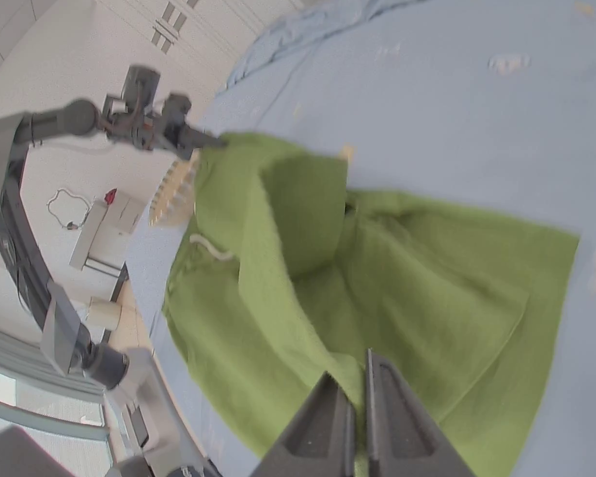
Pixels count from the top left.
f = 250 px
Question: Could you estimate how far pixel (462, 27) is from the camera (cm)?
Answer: 25.6 centimetres

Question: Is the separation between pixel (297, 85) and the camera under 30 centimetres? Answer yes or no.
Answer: No

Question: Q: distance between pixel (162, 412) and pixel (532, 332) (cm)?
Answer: 51.8 centimetres

